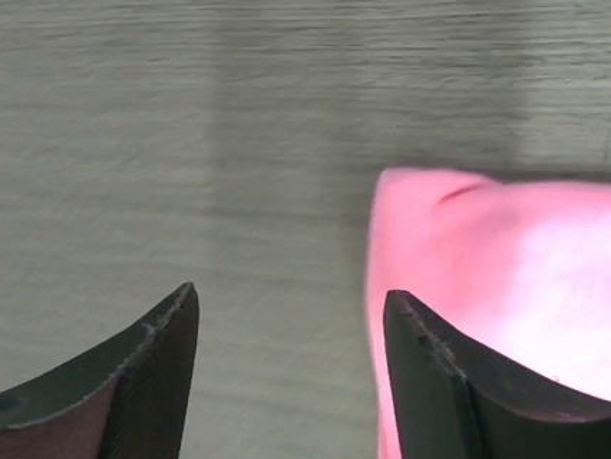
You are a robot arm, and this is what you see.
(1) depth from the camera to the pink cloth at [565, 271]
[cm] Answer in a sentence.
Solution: The camera sees the pink cloth at [565, 271] at a depth of 18.4 cm.
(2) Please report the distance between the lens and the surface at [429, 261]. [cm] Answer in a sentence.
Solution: The distance between the lens and the surface at [429, 261] is 19.7 cm.
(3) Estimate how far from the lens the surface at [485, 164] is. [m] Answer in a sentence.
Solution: In this image, the depth of the surface at [485, 164] is roughly 0.187 m.
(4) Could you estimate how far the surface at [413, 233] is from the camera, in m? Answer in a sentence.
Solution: The camera is separated from the surface at [413, 233] by 0.197 m.
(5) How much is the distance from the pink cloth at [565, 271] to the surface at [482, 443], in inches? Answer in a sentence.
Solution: A straight line from the pink cloth at [565, 271] to the surface at [482, 443] would be 5.0 in long.
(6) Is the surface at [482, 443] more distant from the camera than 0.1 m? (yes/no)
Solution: no
